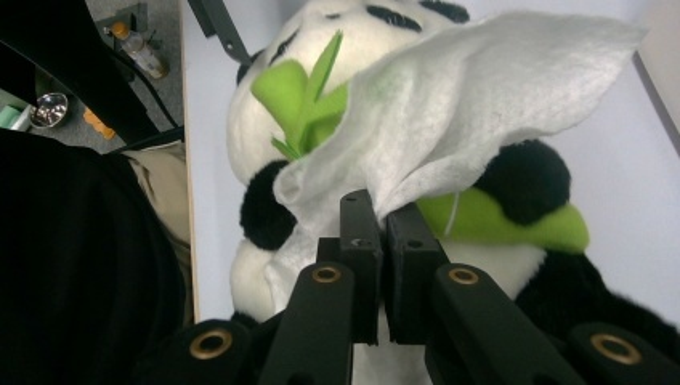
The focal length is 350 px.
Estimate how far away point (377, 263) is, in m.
0.075
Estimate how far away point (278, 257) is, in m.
0.105
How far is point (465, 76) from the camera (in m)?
0.094
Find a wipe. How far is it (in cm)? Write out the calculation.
Pixel: (505, 77)
Edge pixels: (388, 57), (469, 186)
Size in pixels = sqrt((469 - 388)^2 + (186 - 57)^2) = 152 px
Physical size ≈ 4.1 cm
Distance = focal length * physical size / size in pixels = 350 * 4.1 / 152 = 9.4 cm
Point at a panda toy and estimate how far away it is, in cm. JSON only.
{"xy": [515, 235], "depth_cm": 9.6}
